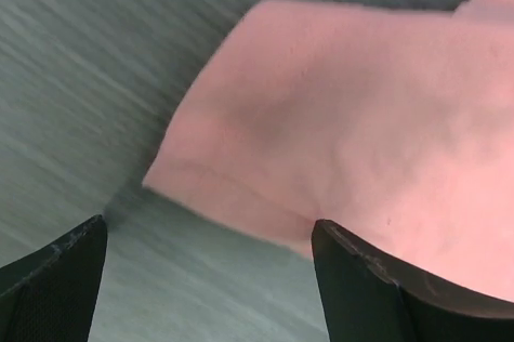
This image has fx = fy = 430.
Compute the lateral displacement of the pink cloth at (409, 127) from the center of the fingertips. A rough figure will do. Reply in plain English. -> Roughly 7 cm to the right.
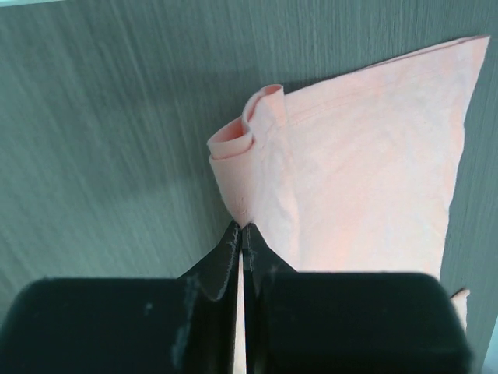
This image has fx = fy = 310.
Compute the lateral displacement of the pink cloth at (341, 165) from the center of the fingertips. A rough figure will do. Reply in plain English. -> Roughly 9 cm to the right.
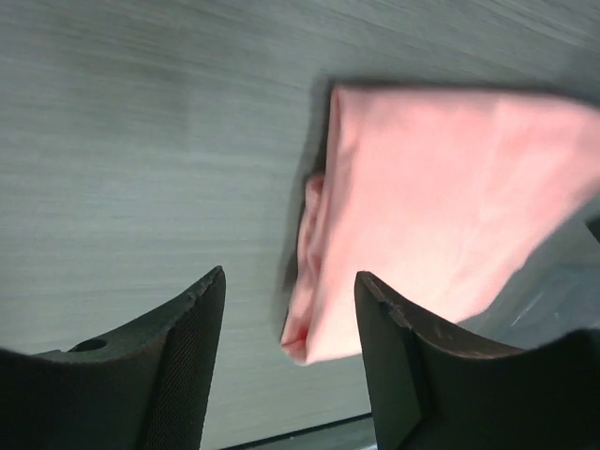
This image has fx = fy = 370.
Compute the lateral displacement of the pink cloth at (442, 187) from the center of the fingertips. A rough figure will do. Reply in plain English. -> Roughly 10 cm to the right.
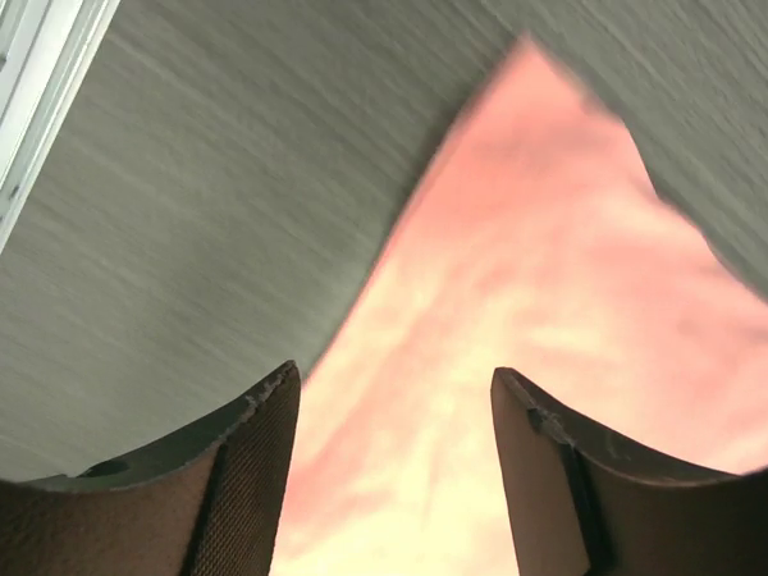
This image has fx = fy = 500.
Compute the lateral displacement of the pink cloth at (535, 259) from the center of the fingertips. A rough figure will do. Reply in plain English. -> Roughly 6 cm to the right.
